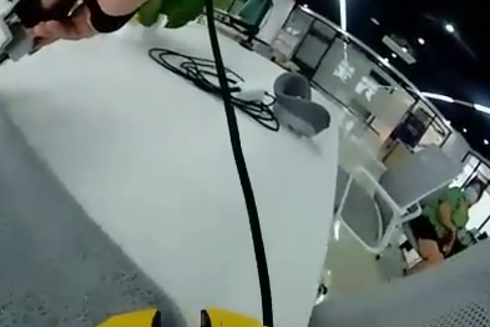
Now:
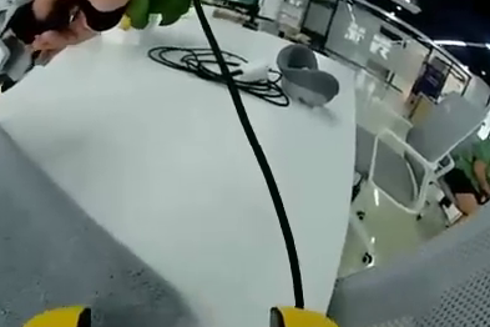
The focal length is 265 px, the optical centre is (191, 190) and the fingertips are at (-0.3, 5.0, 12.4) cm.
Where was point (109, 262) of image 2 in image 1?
[100, 262]
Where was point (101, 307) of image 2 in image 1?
[91, 310]
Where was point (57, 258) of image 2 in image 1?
[45, 249]
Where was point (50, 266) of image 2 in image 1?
[36, 256]
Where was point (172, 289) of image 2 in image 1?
[165, 298]
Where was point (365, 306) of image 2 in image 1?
out of view
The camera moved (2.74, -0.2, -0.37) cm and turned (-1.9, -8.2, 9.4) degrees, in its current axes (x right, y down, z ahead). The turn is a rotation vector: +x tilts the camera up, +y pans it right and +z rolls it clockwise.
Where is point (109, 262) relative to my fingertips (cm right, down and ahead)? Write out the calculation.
In image 1: (100, 262)
Lens distortion: small
Without the rotation = (100, 262) rotated by (1.9, 8.2, -9.4) degrees = (153, 261)
Parallax in x = 153 - 109 = 44 px
Pixels from centre = 153 - 191 = -38 px
Depth = (focal length · move right - pixels from centre · move ahead) / parallax = (265 · 2.74 - (-38) · (-0.37)) / 44 = (726.1 - 14.06) / 44 = 712.04 / 44 = 16.2 cm
Right of the camera ≈ -5.4 cm
Down from the camera ≈ 4.7 cm
Offset = (right, down, depth) - fingertips = (-5.4, 4.7, 16.2) - (-0.3, 5.0, 12.4) = (-5.1, -0.3, 3.8) cm
Would closing now pinch that exact spot? no
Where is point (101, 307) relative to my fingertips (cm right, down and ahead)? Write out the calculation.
In image 1: (91, 310)
Lens distortion: large, but it mostly cancels out here
Without the rotation = (91, 310) rotated by (1.9, 8.2, -9.4) degrees = (152, 306)
Parallax in x = 152 - 101 = 51 px
Pixels from centre = 152 - 191 = -39 px
Depth = (focal length · move right - pixels from centre · move ahead) / parallax = (265 · 2.74 - (-39) · (-0.37)) / 51 = (726.1 - 14.43) / 51 = 711.67 / 51 = 14.0 cm
Right of the camera ≈ -5.3 cm
Down from the camera ≈ 6.9 cm
Offset = (right, down, depth) - fingertips = (-5.3, 6.9, 14.0) - (-0.3, 5.0, 12.4) = (-5.0, 1.9, 1.6) cm
Would closing now pinch that exact spot? no
